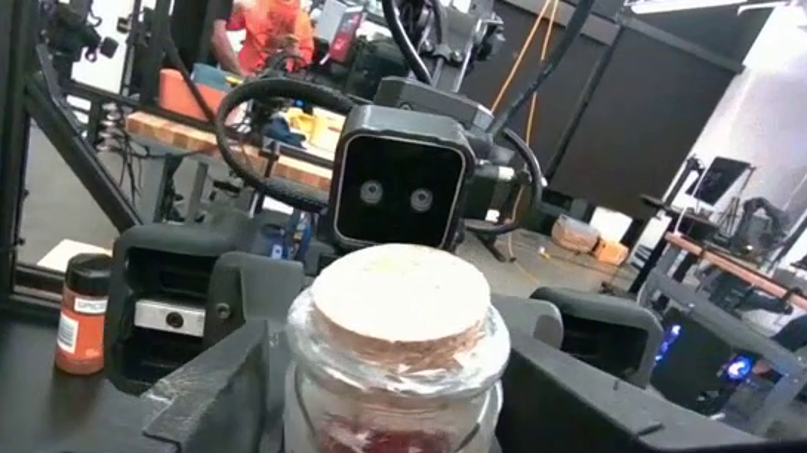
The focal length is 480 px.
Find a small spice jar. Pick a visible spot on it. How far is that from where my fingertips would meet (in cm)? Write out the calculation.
Where the fingertips would meet: at (384, 343), depth ≈ 10.9 cm
Small spice jar: at (79, 354), depth ≈ 42.7 cm
Forward = object depth - fingertip depth = 42.7 - 10.9 = 31.8 cm
Right of the fingertips ≈ -24.1 cm
Down from the fingertips ≈ 6.5 cm
Straight-line distance = sqrt(forward^2 + right^2 + down^2) = sqrt(31.8^2 + (-24.1)^2 + 6.5^2) = 40.4 cm
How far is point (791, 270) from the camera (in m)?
2.775
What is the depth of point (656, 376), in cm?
296.7
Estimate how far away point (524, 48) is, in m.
4.022
